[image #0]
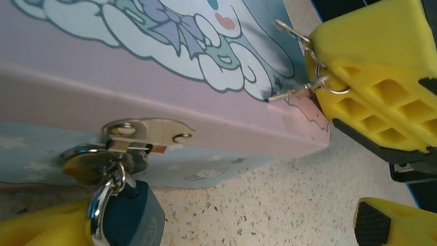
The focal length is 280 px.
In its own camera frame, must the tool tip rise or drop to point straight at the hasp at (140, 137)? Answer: up
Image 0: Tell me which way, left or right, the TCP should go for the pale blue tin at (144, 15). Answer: left
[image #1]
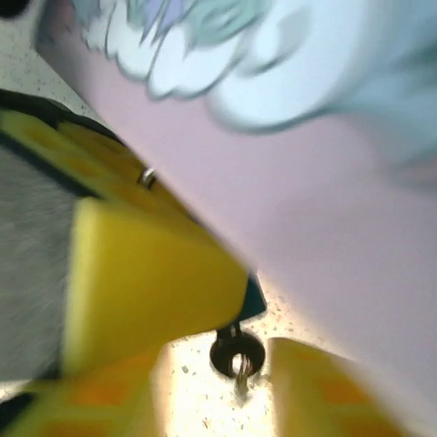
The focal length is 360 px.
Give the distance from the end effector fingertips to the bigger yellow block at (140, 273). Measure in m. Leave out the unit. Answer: 0.040
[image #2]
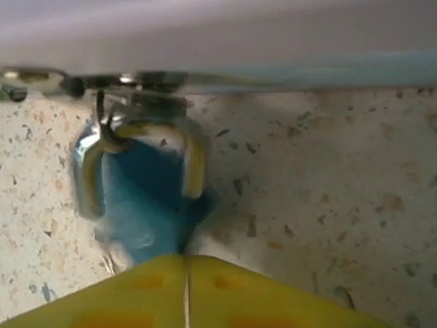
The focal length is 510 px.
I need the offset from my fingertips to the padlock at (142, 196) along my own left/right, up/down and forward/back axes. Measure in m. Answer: left 0.009, up 0.010, forward 0.012
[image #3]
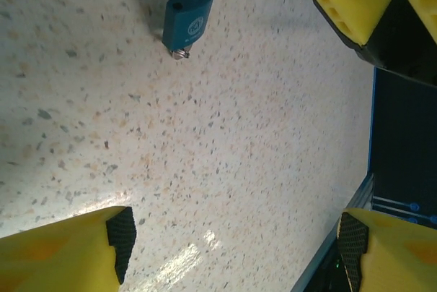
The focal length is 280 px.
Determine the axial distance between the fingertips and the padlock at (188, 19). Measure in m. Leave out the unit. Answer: 0.067
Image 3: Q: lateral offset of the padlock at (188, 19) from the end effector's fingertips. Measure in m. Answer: left 0.022
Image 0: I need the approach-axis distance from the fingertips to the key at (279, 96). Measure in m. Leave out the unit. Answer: 0.021
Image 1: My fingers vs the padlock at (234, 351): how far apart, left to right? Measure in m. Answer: right 0.004
